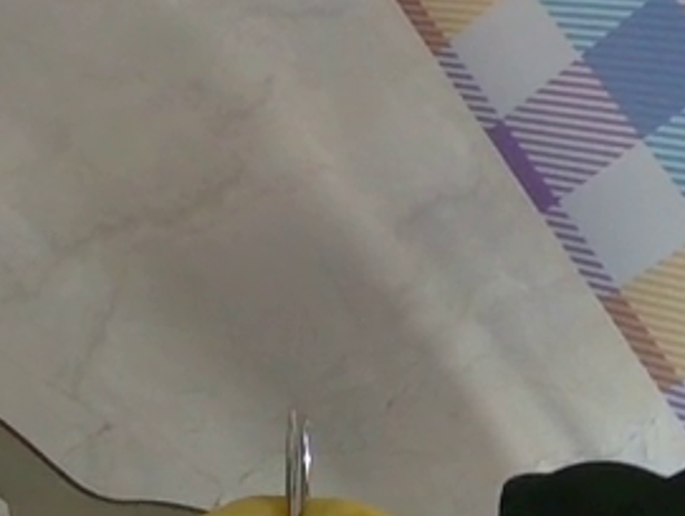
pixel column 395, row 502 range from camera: 47.5 cm
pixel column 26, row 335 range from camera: 37.8 cm
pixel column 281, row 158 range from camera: 57.4 cm
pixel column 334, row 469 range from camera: 45.9 cm
